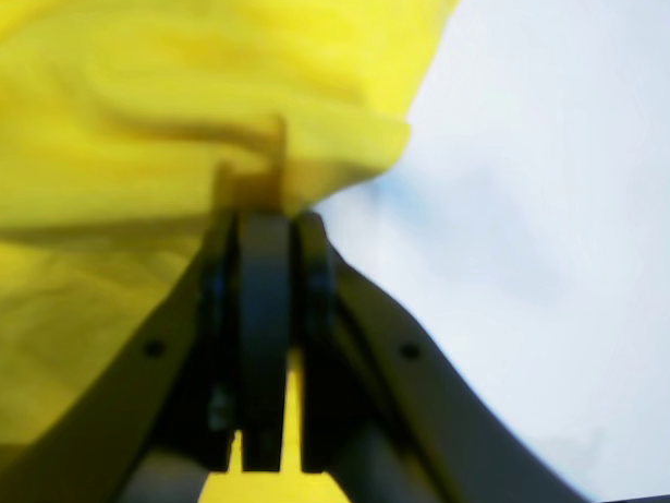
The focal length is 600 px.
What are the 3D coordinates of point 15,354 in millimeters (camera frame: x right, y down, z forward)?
(-72, 23, 126)

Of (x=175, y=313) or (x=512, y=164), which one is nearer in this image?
(x=175, y=313)

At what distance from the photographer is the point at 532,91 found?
151 millimetres

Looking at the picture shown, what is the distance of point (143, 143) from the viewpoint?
5.26 inches

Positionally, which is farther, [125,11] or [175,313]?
[125,11]

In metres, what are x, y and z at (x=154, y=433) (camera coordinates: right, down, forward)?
(-0.020, 0.020, 0.064)

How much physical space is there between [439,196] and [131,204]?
0.247ft

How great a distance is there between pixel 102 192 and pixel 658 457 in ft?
0.61

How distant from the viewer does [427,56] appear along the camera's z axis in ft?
0.47

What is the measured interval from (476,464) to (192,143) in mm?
98

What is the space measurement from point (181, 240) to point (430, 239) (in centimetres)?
6.6

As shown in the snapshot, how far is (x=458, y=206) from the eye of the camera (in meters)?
0.16

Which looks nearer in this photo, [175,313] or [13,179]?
[175,313]

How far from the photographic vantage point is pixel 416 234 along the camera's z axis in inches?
6.20

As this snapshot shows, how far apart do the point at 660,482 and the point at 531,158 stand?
12.4cm

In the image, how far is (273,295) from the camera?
85mm

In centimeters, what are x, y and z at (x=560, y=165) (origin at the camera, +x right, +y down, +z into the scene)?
(5.6, -2.1, 15.8)

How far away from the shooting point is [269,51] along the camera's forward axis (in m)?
0.13

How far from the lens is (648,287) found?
0.17m

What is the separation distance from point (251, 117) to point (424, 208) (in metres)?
0.05

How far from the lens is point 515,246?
16.3 centimetres
